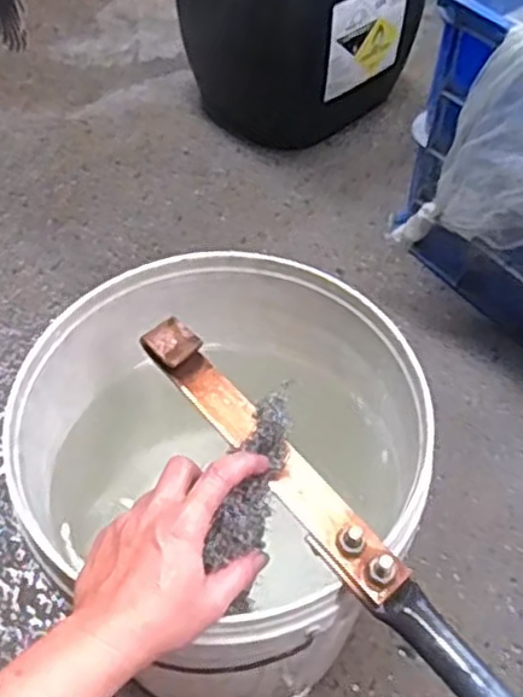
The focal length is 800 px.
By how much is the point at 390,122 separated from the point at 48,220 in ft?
1.917

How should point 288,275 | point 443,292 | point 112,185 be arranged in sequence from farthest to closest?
point 112,185, point 443,292, point 288,275

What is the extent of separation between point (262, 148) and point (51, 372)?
2.494 feet

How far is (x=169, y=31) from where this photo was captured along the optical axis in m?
1.514

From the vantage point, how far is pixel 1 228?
3.855 ft

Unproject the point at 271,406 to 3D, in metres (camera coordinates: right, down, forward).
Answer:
(0.006, 0.037, 0.519)

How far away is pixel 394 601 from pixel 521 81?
1.814 ft

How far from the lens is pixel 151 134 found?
51.46 inches

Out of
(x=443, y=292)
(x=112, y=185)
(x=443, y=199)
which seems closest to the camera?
(x=443, y=199)

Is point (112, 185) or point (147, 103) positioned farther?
point (147, 103)

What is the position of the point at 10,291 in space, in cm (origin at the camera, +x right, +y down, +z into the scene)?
(-34.8, -8.0, 109.8)

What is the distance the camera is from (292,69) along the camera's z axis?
1.132 m

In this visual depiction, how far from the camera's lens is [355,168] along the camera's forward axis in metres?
1.263

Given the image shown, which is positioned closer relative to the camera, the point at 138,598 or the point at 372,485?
the point at 138,598

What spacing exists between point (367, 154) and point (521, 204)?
47.1 cm

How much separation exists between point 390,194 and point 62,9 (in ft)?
2.677

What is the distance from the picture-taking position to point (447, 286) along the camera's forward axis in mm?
1105

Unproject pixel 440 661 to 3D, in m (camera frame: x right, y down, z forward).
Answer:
(0.102, 0.178, 0.465)

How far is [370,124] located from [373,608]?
99.8 cm

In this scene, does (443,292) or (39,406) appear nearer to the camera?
(39,406)

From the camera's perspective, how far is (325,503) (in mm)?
514

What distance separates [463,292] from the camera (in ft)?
3.587

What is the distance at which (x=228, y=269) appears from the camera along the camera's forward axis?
66.7 cm
